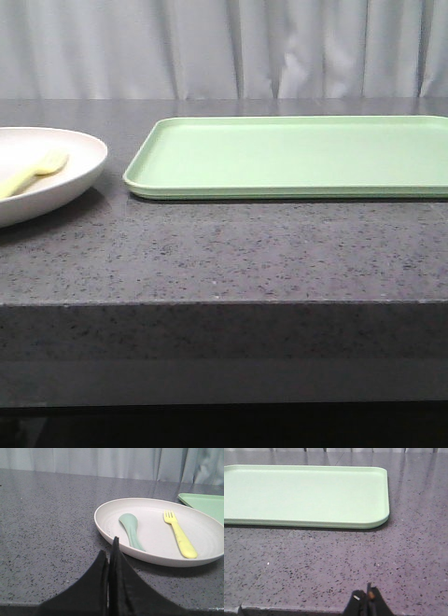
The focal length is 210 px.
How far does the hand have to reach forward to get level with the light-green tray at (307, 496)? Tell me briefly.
Looks like 0.277 meters.

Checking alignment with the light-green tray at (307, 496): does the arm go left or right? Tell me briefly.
From what I can see, left.

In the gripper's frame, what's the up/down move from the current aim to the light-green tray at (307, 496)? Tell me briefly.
Nudge it 0.023 meters up.

